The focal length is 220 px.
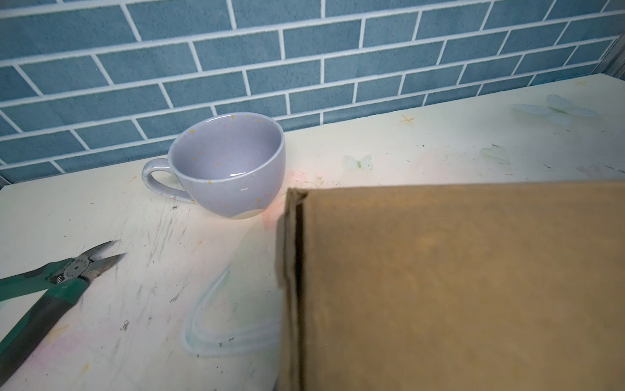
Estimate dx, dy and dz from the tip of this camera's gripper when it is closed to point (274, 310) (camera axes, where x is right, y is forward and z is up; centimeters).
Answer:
(-2.6, 10.2, -3.0)

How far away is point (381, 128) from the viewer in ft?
1.225

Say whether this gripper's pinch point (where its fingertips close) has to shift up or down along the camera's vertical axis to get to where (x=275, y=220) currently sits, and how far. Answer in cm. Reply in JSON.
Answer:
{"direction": "up", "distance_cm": 4.3}

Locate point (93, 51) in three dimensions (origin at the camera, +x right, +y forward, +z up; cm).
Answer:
(-27.6, 28.9, 20.1)

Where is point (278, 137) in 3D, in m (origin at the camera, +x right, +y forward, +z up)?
(-0.029, 0.242, 0.078)

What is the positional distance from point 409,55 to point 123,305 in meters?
0.521

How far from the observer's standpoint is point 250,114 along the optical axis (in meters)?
0.263

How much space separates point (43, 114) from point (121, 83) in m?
0.125

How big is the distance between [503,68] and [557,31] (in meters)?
0.090

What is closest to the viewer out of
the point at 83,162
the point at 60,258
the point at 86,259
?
the point at 86,259

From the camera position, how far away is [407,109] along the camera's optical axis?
411mm

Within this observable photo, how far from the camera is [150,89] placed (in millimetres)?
332

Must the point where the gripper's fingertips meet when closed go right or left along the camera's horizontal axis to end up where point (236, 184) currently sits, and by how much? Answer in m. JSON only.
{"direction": "left", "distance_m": 0.060}

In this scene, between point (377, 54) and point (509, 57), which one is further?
point (509, 57)

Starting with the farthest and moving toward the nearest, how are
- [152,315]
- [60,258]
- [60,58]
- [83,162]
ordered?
[83,162], [60,58], [60,258], [152,315]

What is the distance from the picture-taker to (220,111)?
0.377 meters

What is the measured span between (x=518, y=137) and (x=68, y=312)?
23.74 inches

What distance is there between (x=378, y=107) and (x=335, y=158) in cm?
19.0

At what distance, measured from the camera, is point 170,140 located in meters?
0.391

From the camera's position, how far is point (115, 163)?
1.294ft

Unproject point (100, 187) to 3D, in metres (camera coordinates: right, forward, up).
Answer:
(-0.301, 0.323, 0.036)

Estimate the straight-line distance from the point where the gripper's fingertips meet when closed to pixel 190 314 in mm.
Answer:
152

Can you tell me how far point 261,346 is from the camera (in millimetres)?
180

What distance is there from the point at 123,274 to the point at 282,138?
0.695 feet

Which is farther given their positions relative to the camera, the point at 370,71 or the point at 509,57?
the point at 509,57

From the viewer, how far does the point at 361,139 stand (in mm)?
357

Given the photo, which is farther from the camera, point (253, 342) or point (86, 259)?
point (86, 259)
